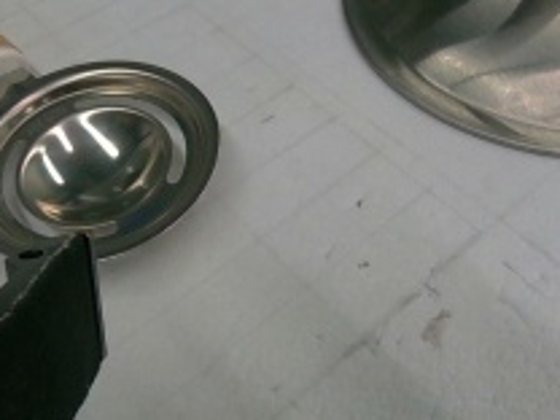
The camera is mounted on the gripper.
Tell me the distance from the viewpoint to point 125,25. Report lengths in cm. 21.6
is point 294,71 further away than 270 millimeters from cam No
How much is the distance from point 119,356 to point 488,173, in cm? 11.6
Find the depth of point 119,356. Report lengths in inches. 5.6
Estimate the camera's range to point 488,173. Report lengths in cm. 17.4
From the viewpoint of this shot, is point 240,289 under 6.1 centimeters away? No
